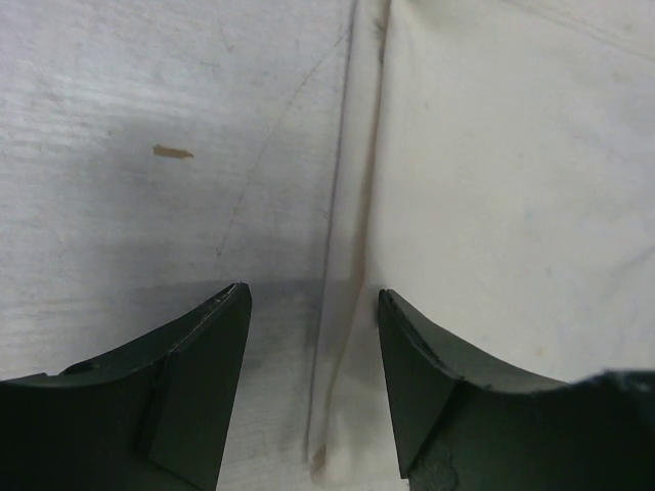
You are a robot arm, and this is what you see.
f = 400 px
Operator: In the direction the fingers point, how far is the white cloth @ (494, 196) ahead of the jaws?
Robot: Approximately 2.6 inches
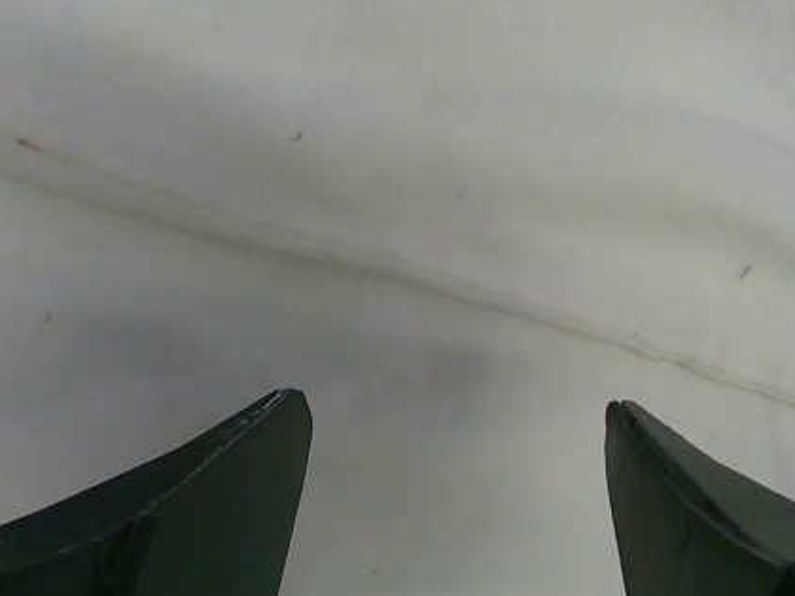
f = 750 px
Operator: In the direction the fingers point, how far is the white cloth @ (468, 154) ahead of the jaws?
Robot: Approximately 2.7 inches
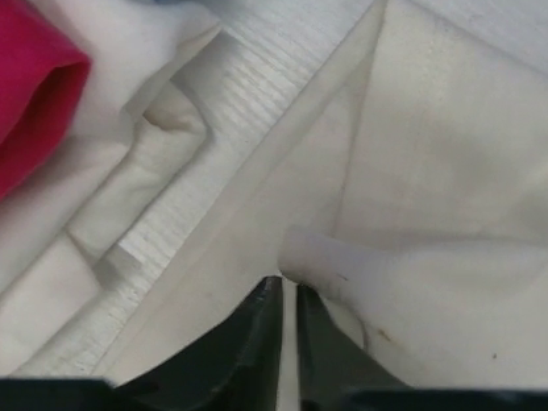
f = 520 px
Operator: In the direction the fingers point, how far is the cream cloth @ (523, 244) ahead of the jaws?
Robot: Approximately 0.7 inches
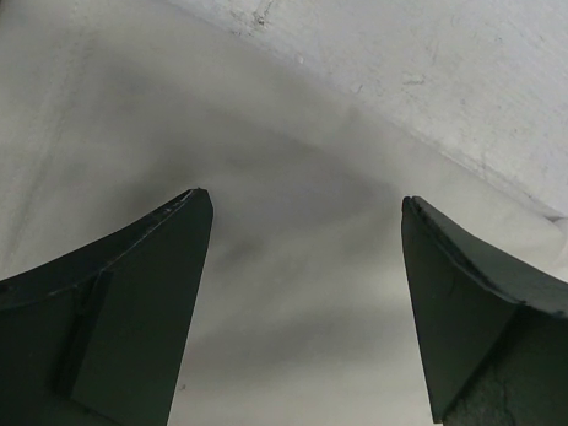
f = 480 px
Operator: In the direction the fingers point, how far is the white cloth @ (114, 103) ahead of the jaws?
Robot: Approximately 0.7 inches
